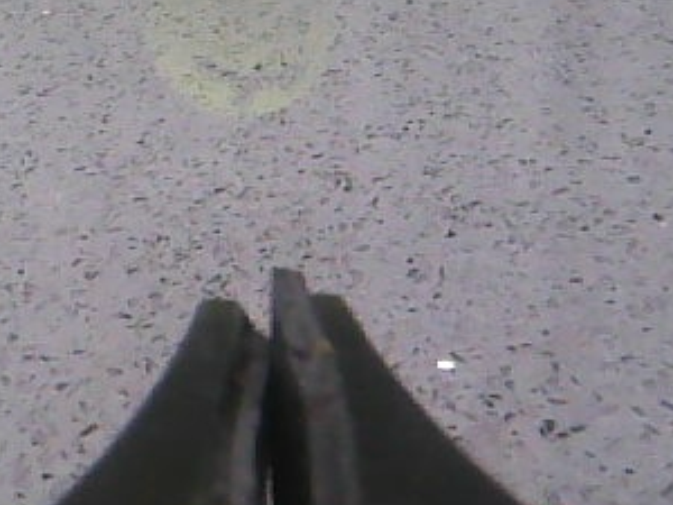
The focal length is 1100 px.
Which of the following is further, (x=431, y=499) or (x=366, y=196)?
(x=366, y=196)

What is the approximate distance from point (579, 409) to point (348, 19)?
0.158m

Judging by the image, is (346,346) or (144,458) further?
(346,346)

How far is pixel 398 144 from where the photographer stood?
0.255 meters

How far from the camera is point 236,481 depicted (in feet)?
0.280

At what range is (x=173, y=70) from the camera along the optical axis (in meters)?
0.295

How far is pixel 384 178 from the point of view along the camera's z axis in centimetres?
24.5

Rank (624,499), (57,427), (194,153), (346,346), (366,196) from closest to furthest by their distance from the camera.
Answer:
(346,346), (624,499), (57,427), (366,196), (194,153)

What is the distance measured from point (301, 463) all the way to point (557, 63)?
202 millimetres

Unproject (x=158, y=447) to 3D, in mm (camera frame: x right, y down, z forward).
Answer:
(-14, 15, 88)

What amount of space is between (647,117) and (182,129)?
0.110 meters

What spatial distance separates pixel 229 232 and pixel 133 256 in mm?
21

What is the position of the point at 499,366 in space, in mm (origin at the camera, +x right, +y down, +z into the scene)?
(28, 19, 197)

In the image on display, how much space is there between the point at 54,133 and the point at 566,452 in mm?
154

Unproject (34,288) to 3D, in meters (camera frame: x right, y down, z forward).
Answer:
(-0.062, 0.007, 0.225)

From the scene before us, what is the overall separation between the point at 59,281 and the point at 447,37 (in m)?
0.129

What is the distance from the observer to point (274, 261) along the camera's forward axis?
0.225 m

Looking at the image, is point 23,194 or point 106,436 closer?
point 106,436

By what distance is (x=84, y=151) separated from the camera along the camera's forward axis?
265mm

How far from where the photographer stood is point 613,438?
182 mm

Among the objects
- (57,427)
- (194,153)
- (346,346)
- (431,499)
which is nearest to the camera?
(431,499)

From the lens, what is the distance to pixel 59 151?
26.7cm

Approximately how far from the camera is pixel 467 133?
256 millimetres
